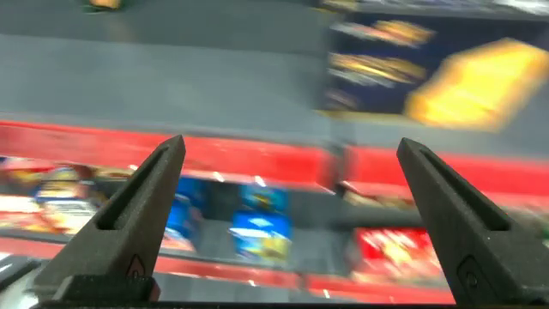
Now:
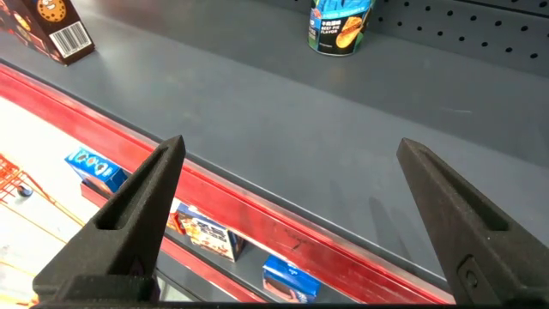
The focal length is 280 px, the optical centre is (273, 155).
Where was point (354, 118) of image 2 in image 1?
[151, 38]
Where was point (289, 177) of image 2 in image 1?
[96, 81]
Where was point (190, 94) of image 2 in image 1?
[9, 54]
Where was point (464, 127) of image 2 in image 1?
[233, 25]
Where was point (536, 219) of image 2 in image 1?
[271, 60]
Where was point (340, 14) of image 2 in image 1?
out of view
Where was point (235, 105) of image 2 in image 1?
[52, 52]
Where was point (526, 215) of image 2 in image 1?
[265, 60]
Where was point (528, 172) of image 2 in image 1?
[272, 39]
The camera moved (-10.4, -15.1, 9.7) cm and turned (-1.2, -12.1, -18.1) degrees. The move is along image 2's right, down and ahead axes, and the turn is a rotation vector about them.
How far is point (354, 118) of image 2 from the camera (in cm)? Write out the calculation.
In image 1: (151, 38)
Lens distortion: small
With the camera's turn undone = (151, 38) rotated by (1.2, 12.1, 18.1) degrees = (255, 16)
Disparity in y = 16 - 118 = -102 px
Pixels from centre = 16 - 155 = -139 px
Depth = (focal length * move down - pixels from centre * move ahead) / disparity = (280 * (-15.1) - (-139) * 9.7) / (-102) = (-4228 - (-1348.3)) / (-102) = -2879.7 / (-102) = 28.2 cm
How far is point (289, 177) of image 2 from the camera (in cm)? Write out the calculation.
In image 1: (96, 81)
Lens distortion: small
With the camera's turn undone = (96, 81) rotated by (1.2, 12.1, 18.1) degrees = (197, 43)
Disparity in y = 43 - 177 = -134 px
Pixels from centre = 43 - 155 = -112 px
Depth = (focal length * move down - pixels from centre * move ahead) / disparity = (280 * (-15.1) - (-112) * 9.7) / (-134) = (-4228 - (-1086.4)) / (-134) = -3141.6 / (-134) = 23.4 cm
